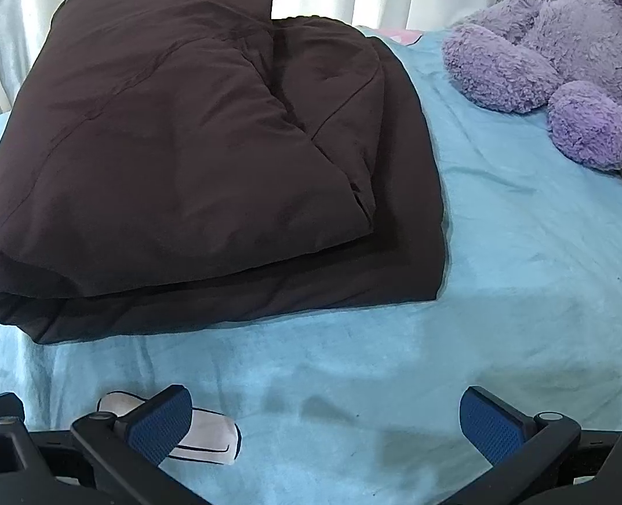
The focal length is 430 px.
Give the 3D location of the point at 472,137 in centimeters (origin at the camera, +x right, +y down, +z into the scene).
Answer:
(15.8, -11.6, 39.9)

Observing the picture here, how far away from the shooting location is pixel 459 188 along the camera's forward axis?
1.130 ft

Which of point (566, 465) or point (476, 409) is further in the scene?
point (476, 409)

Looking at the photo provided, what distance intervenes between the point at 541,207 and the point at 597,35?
0.255m

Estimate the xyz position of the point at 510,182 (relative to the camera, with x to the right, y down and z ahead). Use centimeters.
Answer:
(17.6, -6.5, 35.5)

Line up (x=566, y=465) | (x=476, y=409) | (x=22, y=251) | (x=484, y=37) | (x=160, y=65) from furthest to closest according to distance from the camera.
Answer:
(x=484, y=37) > (x=160, y=65) > (x=22, y=251) > (x=476, y=409) > (x=566, y=465)

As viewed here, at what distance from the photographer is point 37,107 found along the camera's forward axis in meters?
0.224

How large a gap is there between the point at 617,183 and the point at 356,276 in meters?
0.327

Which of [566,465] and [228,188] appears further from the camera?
[228,188]

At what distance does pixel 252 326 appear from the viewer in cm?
26.9

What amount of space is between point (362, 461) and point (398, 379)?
5.5cm

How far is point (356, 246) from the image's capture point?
265 mm

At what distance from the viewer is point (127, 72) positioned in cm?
23.5

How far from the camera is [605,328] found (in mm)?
268

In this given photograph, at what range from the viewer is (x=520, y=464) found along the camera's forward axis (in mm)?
66

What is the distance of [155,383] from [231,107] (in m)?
0.166

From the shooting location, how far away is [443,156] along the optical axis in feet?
1.209

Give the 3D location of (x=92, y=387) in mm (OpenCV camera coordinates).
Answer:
(-138, 82, 239)

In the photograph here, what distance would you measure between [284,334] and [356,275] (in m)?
0.058

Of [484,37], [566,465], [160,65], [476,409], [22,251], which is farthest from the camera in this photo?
[484,37]

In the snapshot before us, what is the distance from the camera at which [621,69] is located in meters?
0.378

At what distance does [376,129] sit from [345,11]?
47.3 cm

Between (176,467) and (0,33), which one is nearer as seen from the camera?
(176,467)
